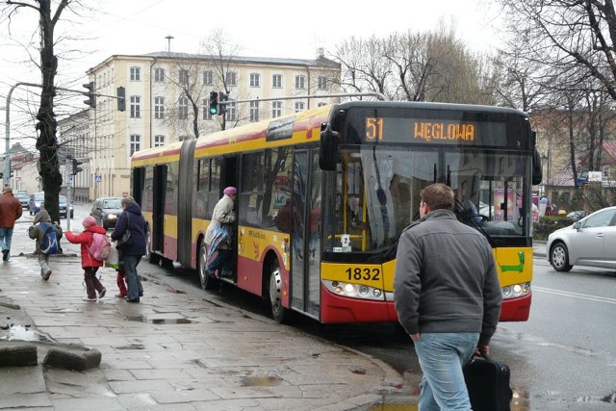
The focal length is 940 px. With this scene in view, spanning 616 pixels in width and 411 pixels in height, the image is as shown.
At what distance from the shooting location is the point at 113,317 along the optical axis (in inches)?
486

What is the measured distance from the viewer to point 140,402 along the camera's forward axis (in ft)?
23.7

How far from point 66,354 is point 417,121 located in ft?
15.5

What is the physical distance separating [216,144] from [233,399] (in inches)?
363

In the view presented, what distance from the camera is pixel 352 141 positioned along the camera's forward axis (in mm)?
10336

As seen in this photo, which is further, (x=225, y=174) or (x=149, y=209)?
(x=149, y=209)

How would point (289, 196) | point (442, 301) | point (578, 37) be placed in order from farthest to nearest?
1. point (578, 37)
2. point (289, 196)
3. point (442, 301)

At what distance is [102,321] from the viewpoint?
11.9 meters

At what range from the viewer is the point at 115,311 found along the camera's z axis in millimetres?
12992

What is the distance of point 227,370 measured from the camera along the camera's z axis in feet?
28.6

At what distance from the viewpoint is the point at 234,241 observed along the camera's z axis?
48.2 feet

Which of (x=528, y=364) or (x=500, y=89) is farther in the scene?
(x=500, y=89)

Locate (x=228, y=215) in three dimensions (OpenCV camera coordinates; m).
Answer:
(-1.23, 0.15, 14.55)

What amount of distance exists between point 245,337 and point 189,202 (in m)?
7.40

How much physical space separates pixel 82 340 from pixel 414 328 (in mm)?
5941

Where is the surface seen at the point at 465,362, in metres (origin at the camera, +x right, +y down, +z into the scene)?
(0.89, 0.88, 5.29)

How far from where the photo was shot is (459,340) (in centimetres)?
514

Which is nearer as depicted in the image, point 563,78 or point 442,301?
point 442,301

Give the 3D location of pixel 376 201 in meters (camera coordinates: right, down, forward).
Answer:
(0.75, -0.04, 10.28)

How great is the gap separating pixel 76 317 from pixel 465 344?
7957 mm

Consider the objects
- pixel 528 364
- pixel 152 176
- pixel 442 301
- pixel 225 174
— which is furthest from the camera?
pixel 152 176

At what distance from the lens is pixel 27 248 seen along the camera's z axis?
89.9 feet

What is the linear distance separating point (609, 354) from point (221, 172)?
7.40 meters
